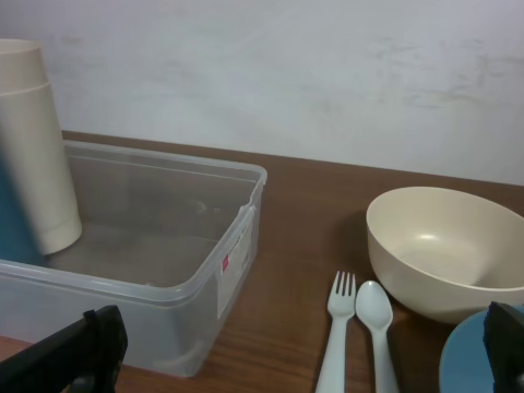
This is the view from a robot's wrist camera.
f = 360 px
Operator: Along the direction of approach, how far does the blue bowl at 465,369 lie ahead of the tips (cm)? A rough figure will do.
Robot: Something like 9 cm.
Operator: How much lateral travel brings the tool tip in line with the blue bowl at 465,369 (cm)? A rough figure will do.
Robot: 11 cm to the right.
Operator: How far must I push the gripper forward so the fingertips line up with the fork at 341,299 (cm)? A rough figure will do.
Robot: 19 cm or so.
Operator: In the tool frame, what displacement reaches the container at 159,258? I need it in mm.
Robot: Shift 147 mm to the left, 147 mm down and 243 mm forward.
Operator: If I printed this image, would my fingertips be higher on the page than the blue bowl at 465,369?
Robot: Yes.
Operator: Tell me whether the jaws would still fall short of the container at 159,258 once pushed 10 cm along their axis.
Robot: Yes.
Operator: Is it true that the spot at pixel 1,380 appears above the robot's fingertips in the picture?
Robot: No.
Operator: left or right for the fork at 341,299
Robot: right
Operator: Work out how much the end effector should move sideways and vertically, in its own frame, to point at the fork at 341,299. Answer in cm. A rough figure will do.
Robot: In the gripper frame, pointing the fingers straight at the fork at 341,299 calls for a shift of 4 cm to the right and 15 cm down.
